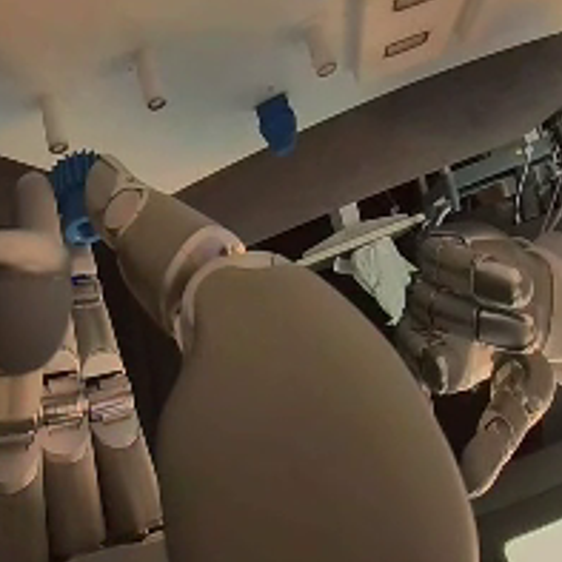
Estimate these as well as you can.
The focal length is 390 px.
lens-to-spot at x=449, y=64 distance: 0.240 m.
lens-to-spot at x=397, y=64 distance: 0.203 m.
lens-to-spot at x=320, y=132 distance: 0.296 m.
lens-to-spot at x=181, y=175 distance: 0.262 m.
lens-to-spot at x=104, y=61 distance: 0.123 m.
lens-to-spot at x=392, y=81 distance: 0.243 m.
